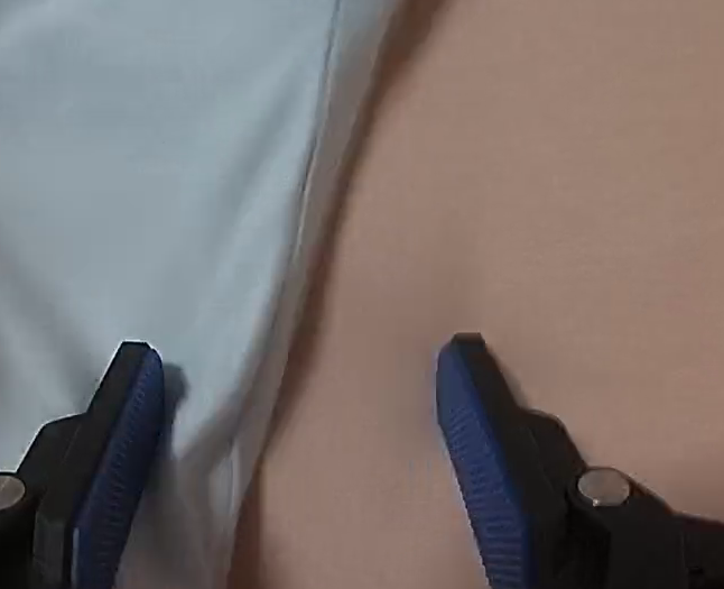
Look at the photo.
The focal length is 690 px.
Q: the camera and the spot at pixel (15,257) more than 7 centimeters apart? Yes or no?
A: Yes.
